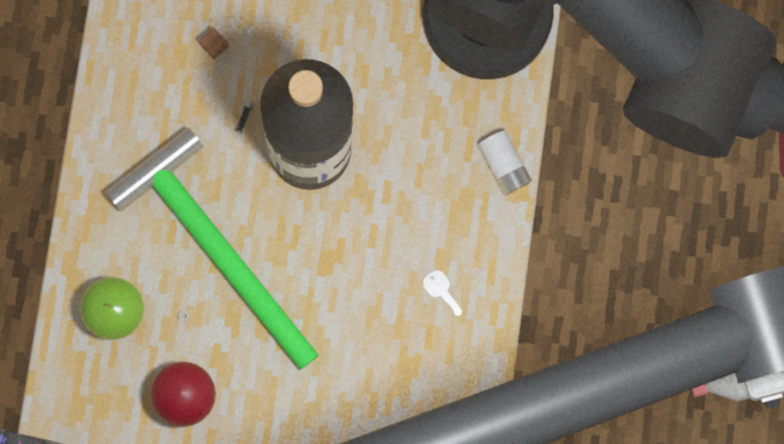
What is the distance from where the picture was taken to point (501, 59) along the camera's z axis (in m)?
2.027

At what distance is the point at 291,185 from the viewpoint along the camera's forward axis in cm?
203.4

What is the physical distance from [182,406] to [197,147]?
0.906 feet

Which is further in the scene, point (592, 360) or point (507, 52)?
point (507, 52)

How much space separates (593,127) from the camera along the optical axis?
9.788ft

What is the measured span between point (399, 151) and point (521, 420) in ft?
1.940

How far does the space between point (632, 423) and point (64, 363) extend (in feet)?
3.832

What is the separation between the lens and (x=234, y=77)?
2.052m

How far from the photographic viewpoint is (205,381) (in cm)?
195.2

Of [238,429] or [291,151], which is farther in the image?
[238,429]

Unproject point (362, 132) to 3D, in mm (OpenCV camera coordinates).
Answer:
(-31, -95, 2047)

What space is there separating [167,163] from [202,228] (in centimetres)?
7.8

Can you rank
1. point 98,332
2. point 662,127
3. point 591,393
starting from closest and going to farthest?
point 591,393
point 662,127
point 98,332

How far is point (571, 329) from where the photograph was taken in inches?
115.63

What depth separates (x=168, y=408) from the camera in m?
1.940

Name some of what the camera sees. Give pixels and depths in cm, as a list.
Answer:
- ball (182, 394): 193.6 cm
- cube (214, 43): 203.4 cm

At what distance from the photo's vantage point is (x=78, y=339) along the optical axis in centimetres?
200.7

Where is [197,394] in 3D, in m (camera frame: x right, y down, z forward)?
(-0.196, 0.174, 1.940)
